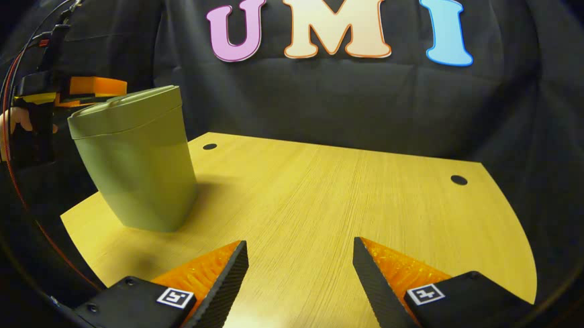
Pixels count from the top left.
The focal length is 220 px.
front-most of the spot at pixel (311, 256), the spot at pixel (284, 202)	The spot at pixel (311, 256)
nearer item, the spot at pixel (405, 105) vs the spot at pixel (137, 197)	The spot at pixel (137, 197)
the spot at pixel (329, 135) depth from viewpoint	72.2cm
